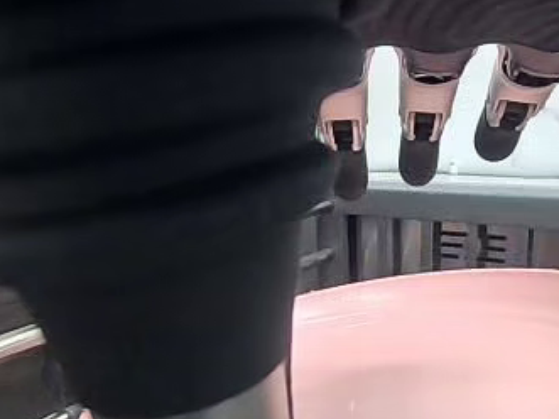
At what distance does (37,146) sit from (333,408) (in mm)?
176

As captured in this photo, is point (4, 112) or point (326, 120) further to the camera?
point (326, 120)

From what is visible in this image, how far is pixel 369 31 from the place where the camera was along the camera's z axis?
0.092 metres

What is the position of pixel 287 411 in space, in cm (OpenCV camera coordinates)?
(0.1, 2.7, 6.6)

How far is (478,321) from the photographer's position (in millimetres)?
222

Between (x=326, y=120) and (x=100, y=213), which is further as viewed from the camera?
(x=326, y=120)

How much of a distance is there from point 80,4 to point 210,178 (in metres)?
0.017

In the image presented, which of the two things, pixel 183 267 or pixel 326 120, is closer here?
pixel 183 267

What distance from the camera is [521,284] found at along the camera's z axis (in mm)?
222

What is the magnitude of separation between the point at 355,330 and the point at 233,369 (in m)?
0.203

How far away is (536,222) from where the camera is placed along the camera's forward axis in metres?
0.294

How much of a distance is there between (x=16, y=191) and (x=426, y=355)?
201 mm

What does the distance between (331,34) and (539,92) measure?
3.46 inches

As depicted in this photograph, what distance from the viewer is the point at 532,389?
0.558ft

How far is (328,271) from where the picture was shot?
383mm

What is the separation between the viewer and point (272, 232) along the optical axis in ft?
0.180

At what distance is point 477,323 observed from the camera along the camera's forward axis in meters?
0.221

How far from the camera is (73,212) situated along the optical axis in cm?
4.9

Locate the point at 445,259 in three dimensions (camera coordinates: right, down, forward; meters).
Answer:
(0.113, 0.034, 0.337)

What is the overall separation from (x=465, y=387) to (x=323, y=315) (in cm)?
9.5

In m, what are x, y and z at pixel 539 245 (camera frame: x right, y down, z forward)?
(0.160, 0.022, 0.297)
